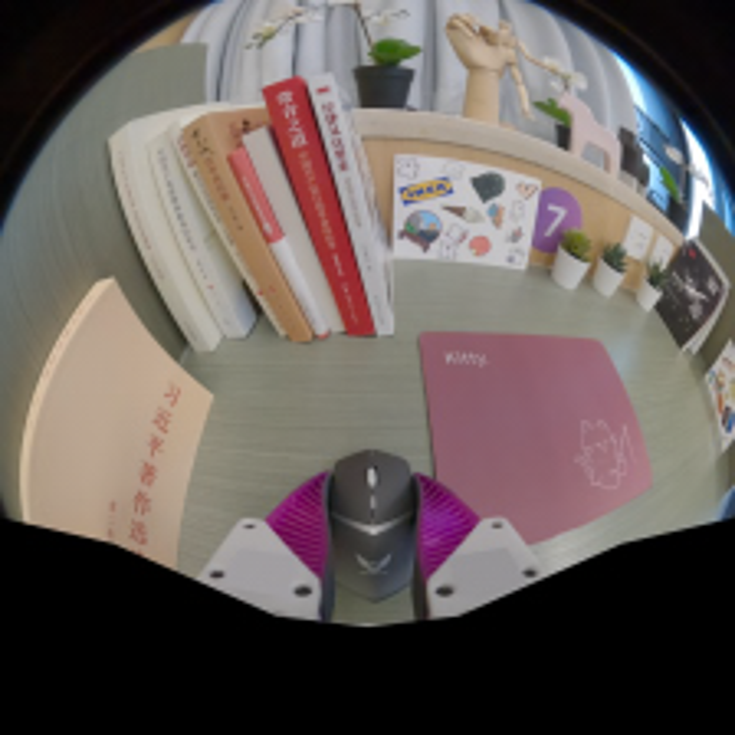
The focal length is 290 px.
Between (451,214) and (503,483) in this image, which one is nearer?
(503,483)

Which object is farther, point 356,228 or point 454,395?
point 454,395

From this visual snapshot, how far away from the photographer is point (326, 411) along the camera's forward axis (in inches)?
9.38

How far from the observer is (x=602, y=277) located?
0.348 meters

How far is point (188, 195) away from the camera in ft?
0.543

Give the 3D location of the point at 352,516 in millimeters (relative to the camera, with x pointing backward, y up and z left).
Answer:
(-114, -66, 7)

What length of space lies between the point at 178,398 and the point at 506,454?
0.913 ft

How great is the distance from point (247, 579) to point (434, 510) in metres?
0.080

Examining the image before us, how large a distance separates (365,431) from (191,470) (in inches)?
6.14

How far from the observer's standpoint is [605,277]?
0.341 metres

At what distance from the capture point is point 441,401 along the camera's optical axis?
9.49 inches

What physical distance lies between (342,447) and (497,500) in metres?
0.128

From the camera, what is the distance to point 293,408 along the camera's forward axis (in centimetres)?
24.0

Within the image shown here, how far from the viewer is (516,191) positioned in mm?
303

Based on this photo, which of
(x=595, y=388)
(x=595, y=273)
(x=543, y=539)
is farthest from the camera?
(x=595, y=273)

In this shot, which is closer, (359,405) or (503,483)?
(503,483)

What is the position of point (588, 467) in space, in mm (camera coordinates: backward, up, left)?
(-191, -93, -203)

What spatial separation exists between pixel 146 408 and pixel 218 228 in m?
0.151

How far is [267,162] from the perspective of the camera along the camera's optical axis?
155mm

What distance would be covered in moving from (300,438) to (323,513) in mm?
123

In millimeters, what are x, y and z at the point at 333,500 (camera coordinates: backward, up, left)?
(-125, -63, 17)

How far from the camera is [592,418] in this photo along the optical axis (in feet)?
0.729

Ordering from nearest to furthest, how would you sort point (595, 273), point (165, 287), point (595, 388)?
1. point (165, 287)
2. point (595, 388)
3. point (595, 273)
